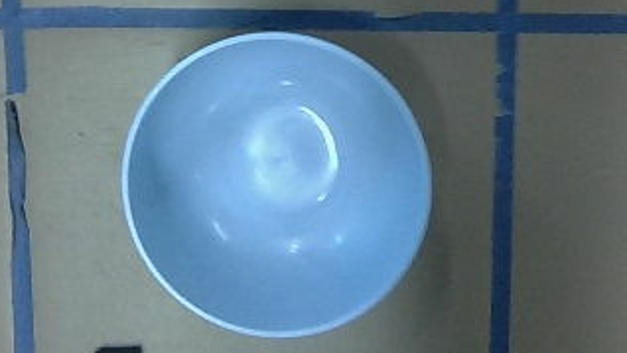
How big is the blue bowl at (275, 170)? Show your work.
True size ≈ 13.7 cm
Edge pixels: (123, 185), (430, 185)
Size in pixels = 430 - 123 = 307 px
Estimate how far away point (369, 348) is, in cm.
47.3
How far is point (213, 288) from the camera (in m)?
0.426
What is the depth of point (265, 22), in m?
0.453
